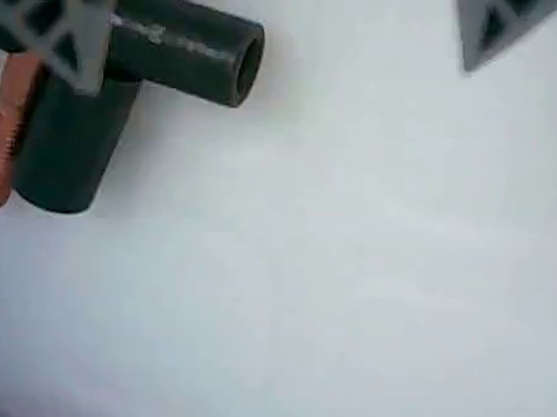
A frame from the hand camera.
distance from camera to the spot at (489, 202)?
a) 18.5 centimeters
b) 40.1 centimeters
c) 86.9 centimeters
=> a)
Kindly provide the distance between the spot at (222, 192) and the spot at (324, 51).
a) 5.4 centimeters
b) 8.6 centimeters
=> a)
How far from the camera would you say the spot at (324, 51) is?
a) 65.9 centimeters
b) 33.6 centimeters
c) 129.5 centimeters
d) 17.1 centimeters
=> d)
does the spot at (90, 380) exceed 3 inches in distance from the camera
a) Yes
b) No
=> a)
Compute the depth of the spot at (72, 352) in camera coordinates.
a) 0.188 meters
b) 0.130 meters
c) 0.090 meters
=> a)
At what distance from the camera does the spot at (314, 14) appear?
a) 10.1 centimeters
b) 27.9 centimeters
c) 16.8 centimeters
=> c)
